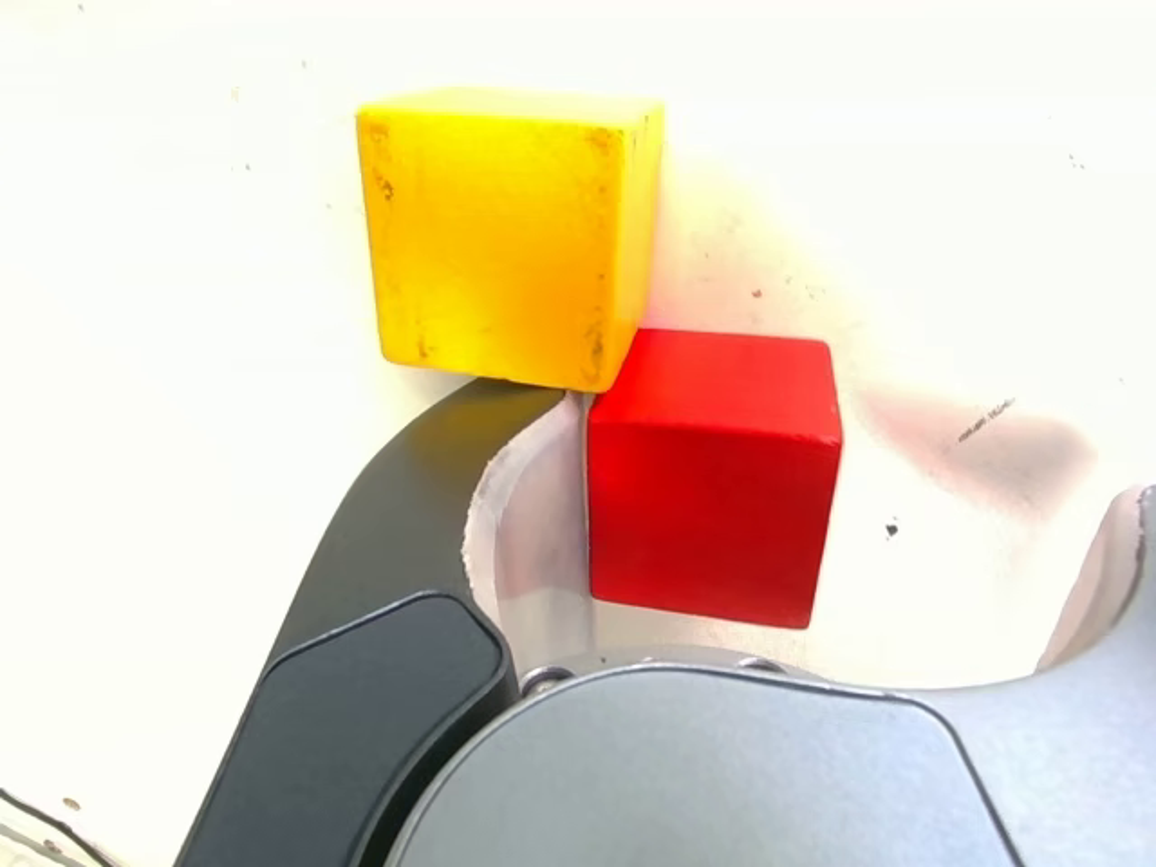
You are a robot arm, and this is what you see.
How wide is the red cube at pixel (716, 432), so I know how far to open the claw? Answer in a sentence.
The red cube at pixel (716, 432) is roughly 0.038 metres across.
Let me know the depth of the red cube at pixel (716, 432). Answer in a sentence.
From the lens, the red cube at pixel (716, 432) is about 0.107 metres away.
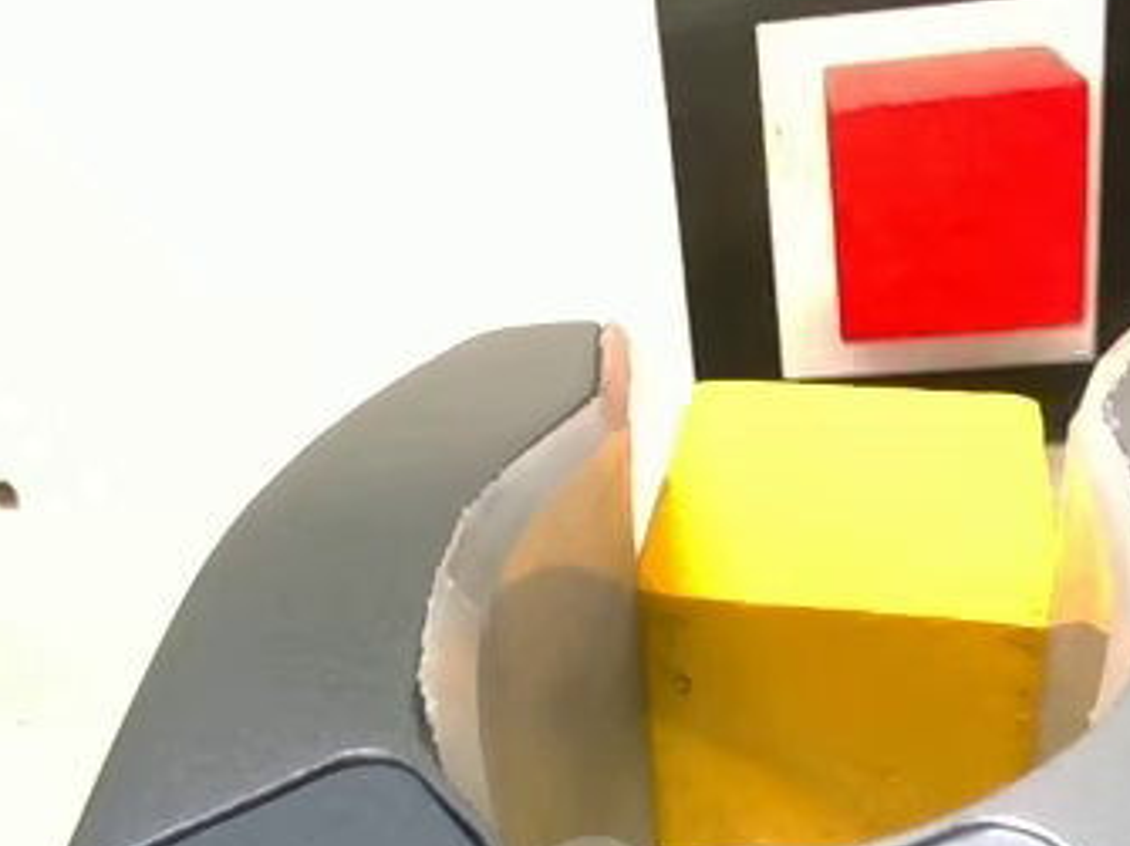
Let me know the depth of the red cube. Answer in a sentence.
From the lens, the red cube is about 0.207 metres away.
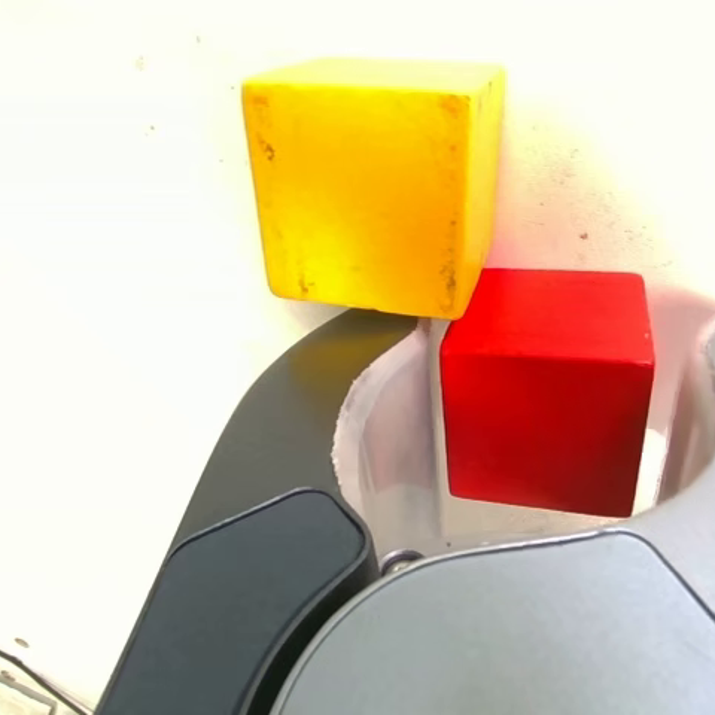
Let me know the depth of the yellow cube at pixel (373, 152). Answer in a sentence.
From the lens, the yellow cube at pixel (373, 152) is about 0.098 metres away.
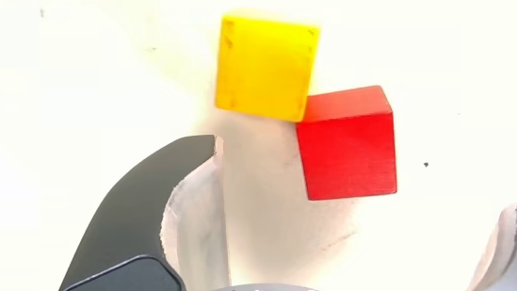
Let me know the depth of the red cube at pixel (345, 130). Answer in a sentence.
From the lens, the red cube at pixel (345, 130) is about 0.158 metres away.
